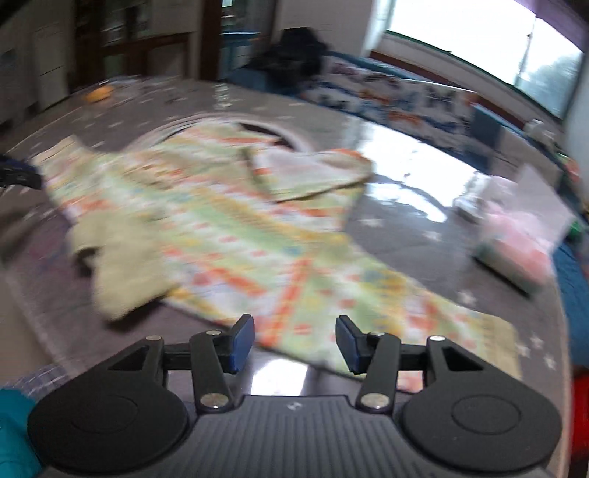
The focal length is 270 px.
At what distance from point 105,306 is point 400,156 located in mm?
551

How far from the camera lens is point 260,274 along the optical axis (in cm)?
24.0

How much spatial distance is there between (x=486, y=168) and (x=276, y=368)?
2.078 metres

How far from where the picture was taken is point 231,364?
0.311 ft

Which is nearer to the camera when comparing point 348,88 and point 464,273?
point 464,273

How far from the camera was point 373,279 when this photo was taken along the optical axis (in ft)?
0.851

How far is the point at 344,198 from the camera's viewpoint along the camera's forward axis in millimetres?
355

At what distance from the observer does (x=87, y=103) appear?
55.1cm

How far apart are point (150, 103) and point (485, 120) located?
2033mm

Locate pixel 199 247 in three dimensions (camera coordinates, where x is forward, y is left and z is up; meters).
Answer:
(0.251, 0.089, 0.007)

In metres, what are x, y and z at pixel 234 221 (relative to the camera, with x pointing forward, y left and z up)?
(0.281, 0.062, 0.034)

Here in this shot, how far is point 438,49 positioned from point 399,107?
47.75 inches

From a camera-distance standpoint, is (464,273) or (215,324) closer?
(215,324)

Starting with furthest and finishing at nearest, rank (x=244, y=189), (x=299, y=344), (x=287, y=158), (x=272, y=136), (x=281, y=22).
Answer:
1. (x=281, y=22)
2. (x=272, y=136)
3. (x=287, y=158)
4. (x=244, y=189)
5. (x=299, y=344)

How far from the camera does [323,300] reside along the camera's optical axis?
9.16 inches

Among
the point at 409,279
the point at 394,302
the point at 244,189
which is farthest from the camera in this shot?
the point at 244,189

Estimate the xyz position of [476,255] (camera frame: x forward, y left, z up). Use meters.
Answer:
(0.299, -0.237, -0.001)

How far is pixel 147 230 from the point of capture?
0.247m

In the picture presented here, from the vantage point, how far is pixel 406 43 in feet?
5.987

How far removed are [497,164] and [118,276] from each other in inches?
85.87

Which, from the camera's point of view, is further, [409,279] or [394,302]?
[409,279]

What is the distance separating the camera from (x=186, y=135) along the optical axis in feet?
1.366

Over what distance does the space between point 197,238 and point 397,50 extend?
8.896 feet
